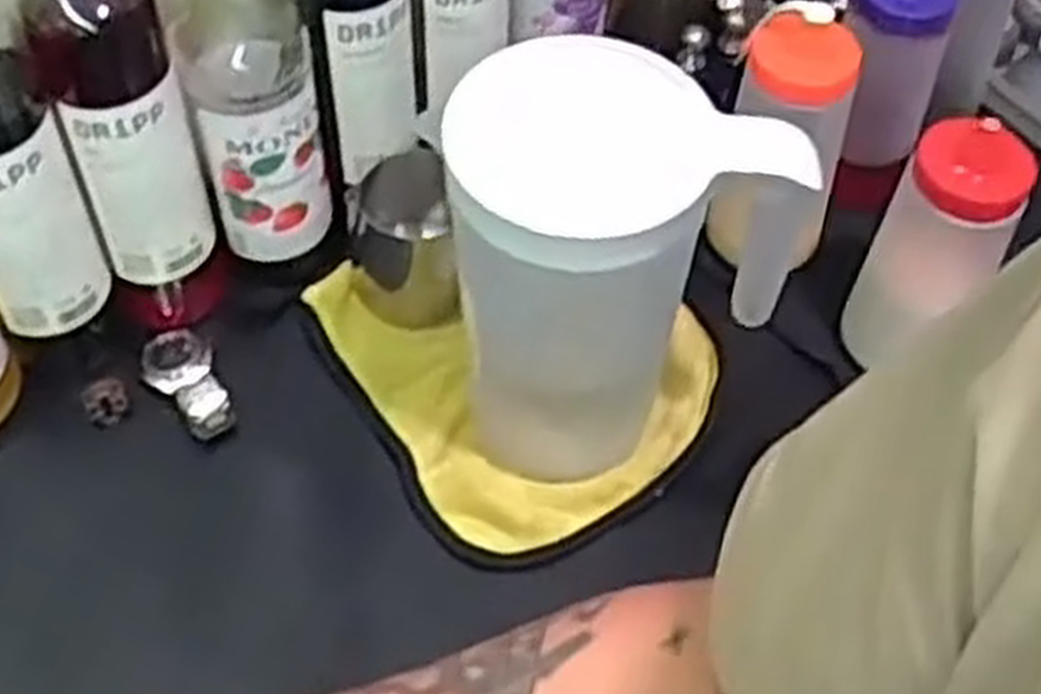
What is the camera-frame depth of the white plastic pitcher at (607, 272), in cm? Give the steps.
Edge pixels: (582, 33), (582, 479)
True span across the view ≈ 23.2 cm
Apparent span = 479 - 33 = 446 px
Focal length ≈ 1260 px
Distance = focal length × true span / apparent span = 1260 × 23.2 / 446 = 65.5 cm
